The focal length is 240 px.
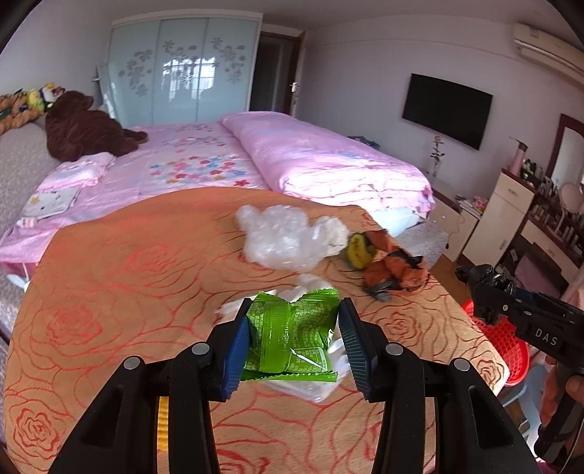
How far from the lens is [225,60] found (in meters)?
2.642

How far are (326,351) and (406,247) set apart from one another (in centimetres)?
103.7

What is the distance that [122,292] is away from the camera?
8.24 inches

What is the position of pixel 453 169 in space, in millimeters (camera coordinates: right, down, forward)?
(1416, -615, 1661)

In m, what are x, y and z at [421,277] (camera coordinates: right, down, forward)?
(0.150, 0.045, 0.242)

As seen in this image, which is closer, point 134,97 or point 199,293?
point 199,293

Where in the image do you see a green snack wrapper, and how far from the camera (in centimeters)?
(294,335), 10.1 centimeters

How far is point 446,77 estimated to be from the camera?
1.435 meters

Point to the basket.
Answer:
(504,343)

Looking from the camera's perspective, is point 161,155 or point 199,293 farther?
point 161,155

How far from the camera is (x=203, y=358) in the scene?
0.217 ft

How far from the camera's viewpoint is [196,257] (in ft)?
0.924

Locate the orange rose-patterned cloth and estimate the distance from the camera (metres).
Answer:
[124,268], 0.237 metres

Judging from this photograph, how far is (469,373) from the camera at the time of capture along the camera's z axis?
0.165 feet

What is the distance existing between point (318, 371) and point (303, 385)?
0.212 feet

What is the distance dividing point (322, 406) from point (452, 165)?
7.202ft

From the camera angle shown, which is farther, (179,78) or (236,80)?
(236,80)

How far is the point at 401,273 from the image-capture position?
0.247 meters

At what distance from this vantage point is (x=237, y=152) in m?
1.142

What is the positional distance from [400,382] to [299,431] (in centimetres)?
13.8
